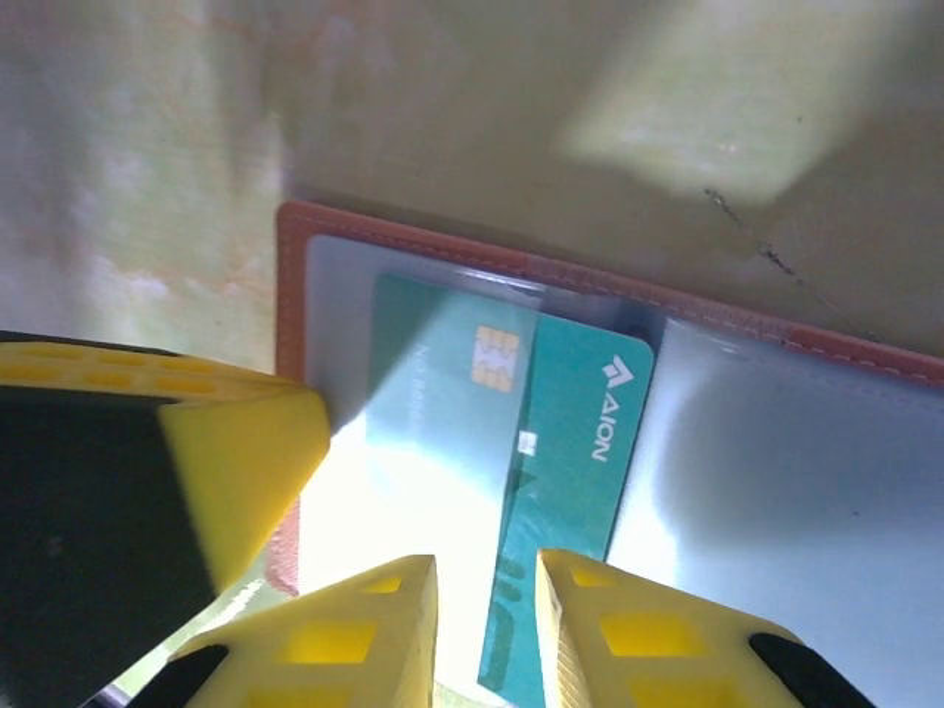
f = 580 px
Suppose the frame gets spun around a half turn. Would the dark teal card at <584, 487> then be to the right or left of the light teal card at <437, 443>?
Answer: Left.
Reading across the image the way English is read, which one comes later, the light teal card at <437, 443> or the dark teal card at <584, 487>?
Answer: The dark teal card.
